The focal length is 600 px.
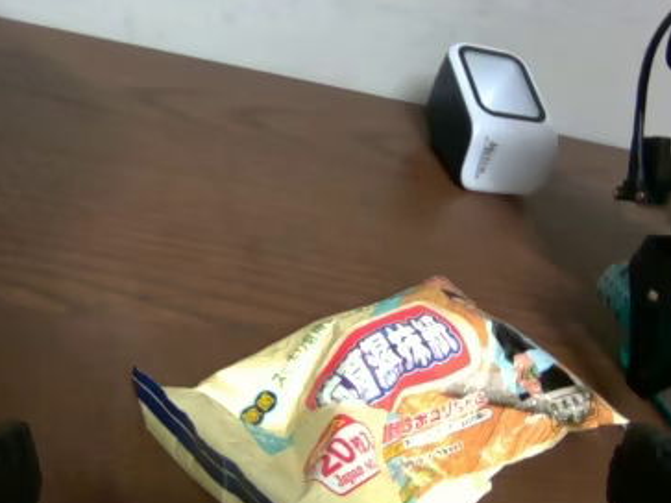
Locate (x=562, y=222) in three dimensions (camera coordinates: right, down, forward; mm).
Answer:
(198, -25, 528)

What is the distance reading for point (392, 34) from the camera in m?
0.585

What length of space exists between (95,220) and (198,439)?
0.174m

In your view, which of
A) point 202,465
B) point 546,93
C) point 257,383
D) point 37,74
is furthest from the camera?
point 546,93

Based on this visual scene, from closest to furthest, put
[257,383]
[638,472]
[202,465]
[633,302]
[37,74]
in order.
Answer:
[638,472] → [202,465] → [257,383] → [633,302] → [37,74]

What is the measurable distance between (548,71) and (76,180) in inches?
19.07

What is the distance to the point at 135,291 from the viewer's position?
1.064 ft

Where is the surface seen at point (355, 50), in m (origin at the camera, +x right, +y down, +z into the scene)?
(0.020, -0.198, 0.591)

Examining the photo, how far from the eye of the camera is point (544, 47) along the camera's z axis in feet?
2.013

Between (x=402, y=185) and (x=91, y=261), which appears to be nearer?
(x=91, y=261)

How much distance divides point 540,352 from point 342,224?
0.590ft

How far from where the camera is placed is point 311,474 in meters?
0.231

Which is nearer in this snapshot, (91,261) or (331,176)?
(91,261)

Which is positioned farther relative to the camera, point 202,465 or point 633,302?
point 633,302

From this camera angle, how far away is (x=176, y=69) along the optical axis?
1.769ft

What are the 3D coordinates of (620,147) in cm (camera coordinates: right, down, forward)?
(33.2, -12.2, 70.6)

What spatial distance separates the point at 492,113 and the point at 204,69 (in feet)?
0.869

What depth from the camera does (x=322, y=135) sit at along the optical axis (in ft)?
1.712

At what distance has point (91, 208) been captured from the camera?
36.4 cm

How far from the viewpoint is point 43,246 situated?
0.328 metres

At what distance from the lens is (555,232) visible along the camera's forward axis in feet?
1.669

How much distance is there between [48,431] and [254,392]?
87 millimetres

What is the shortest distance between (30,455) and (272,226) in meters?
0.314
